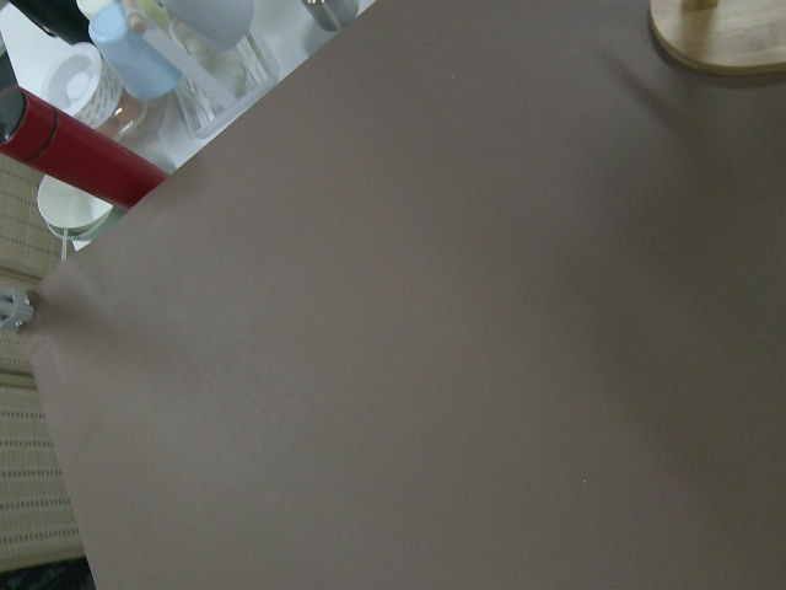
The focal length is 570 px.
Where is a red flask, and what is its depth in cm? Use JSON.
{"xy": [74, 146], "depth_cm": 54.6}
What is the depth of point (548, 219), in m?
0.426
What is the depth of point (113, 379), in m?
0.544
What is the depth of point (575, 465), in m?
0.379
